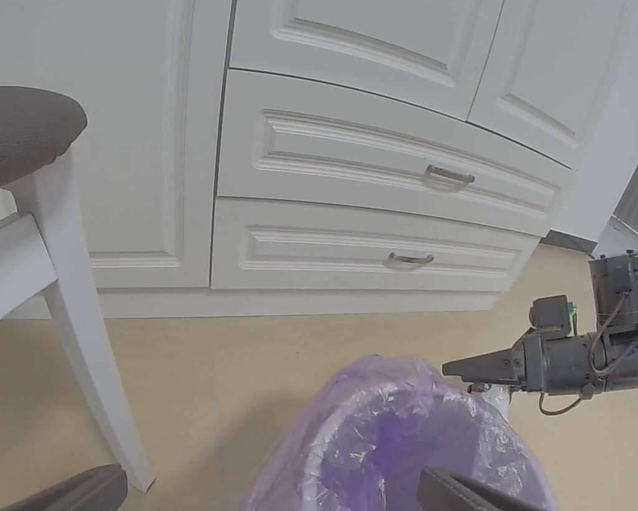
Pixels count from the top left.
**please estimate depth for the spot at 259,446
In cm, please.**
41.5cm.

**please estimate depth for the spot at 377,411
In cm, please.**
25.7cm.

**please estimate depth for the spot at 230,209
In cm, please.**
49.8cm.

